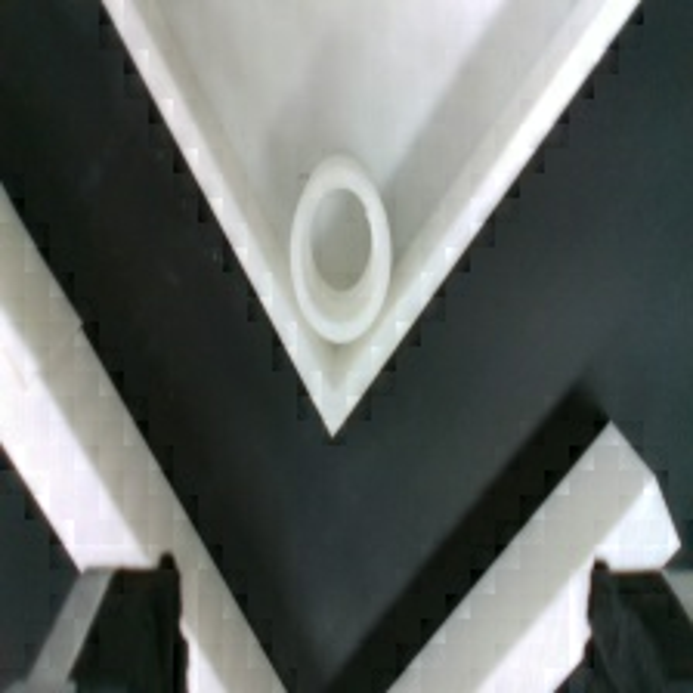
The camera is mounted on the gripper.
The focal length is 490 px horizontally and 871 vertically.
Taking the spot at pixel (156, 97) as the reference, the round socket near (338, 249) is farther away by 4.3cm.
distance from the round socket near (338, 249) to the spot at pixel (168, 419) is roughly 7.7cm
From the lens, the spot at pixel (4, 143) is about 17.3cm away.
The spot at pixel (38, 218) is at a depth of 17.8cm.
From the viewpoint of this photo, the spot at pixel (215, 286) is 18.5cm away.
